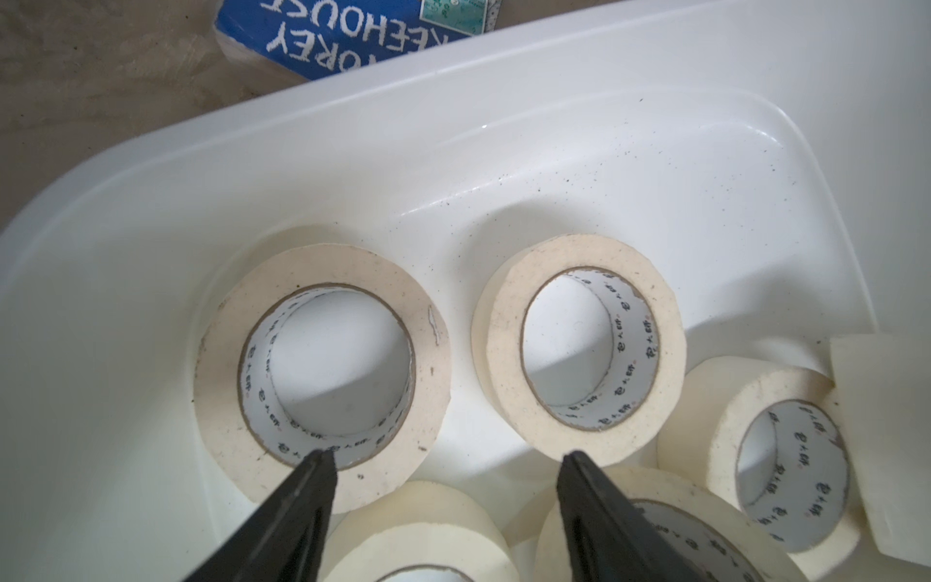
Would a rightward swipe starting at the art tape roll at pixel (257, 441), as seen by the camera, head toward the cream masking-tape roll at pixel (425, 528)?
Yes
If a tracker's offset is estimated x minus true x (rightward positive), and it put the estimate on the art tape roll at pixel (257, 441) when the truth was the cream masking-tape roll at pixel (425, 528), is the offset positive or negative?
Negative
